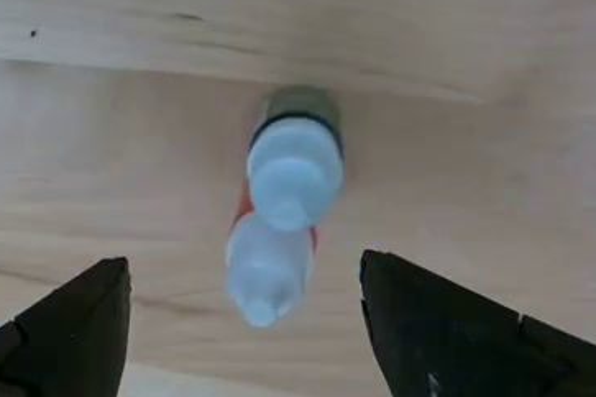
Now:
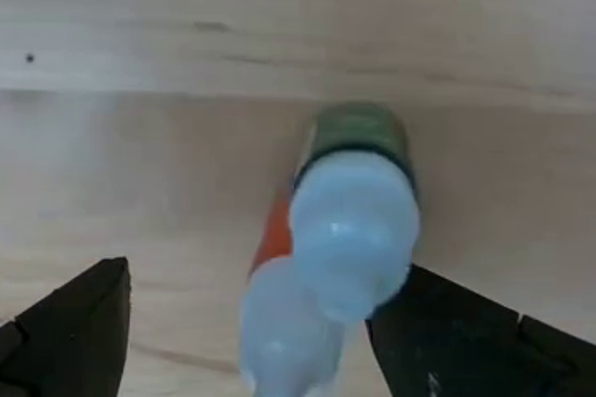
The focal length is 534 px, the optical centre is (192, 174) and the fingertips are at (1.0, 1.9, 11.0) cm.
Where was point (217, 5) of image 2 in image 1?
[196, 0]
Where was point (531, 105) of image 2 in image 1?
[430, 94]
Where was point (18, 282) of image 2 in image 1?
[6, 233]
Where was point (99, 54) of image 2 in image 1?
[92, 33]
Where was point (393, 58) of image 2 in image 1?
[329, 51]
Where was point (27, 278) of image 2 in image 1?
[14, 229]
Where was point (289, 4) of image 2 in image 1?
[253, 3]
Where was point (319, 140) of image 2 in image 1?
[271, 111]
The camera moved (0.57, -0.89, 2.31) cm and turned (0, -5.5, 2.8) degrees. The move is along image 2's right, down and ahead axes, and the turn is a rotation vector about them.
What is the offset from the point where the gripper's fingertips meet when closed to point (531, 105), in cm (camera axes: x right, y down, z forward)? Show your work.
Match in image 1: (430, 94)
Lens distortion: small
With the camera's turn undone = (430, 94) rotated by (0, 5.5, -2.8) degrees = (490, 77)
Parallax in x = 490 − 531 = -41 px
Pixels from centre = 490 − 192 = 298 px
Depth = (focal length × move right − pixels from centre × move ahead) ÷ parallax = (534 × 0.57 − 298 × 2.31) ÷ (-41) = (304.38 − 688.38) ÷ (-41) = -384 ÷ (-41) = 9.4 cm
Right of the camera = (x − centre x) × depth ÷ focal length = (531 − 192) × 9.4 ÷ 534 = 6.0 cm
Down from the camera = (y − centre y) × depth ÷ focal length = (105 − 174) × 9.4 ÷ 534 = -1.2 cm
Offset = (right, down, depth) − fingertips = (6.0, -1.2, 9.4) − (1.0, 1.9, 11.0) = (5.0, -3.1, -1.6) cm
Between the fingers? no
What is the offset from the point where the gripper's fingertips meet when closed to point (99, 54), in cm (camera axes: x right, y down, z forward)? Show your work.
Match in image 1: (92, 33)
Lens distortion: small
With the camera's turn undone = (92, 33) rotated by (0, 5.5, -2.8) degrees = (138, 39)
Parallax in x = 138 − 99 = 39 px
Pixels from centre = 138 − 192 = -54 px
Depth = (focal length × move right − pixels from centre × move ahead) ÷ parallax = (534 × 0.57 − (-54) × 2.31) ÷ 39 = (304.38 − (-124.74)) ÷ 39 = 429.12 ÷ 39 = 11.0 cm
Right of the camera = (x − centre x) × depth ÷ focal length = (99 − 192) × 11.0 ÷ 534 = -1.9 cm
Down from the camera = (y − centre y) × depth ÷ focal length = (54 − 174) × 11.0 ÷ 534 = -2.5 cm
Offset = (right, down, depth) − fingertips = (-1.9, -2.5, 11.0) − (1.0, 1.9, 11.0) = (-2.9, -4.4, 0.0) cm
Between the fingers? no
